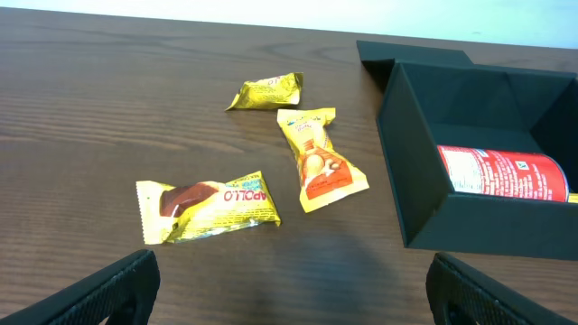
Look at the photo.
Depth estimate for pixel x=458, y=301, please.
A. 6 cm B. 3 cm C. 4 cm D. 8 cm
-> D.
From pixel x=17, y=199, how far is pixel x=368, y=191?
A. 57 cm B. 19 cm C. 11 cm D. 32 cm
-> D.
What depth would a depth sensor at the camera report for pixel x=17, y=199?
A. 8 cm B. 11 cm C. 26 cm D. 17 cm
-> C.
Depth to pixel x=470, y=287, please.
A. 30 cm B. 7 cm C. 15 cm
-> B.
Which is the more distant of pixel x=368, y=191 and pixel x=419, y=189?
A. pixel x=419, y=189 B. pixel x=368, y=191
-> B.
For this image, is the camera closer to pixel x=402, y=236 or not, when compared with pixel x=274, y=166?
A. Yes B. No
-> A.
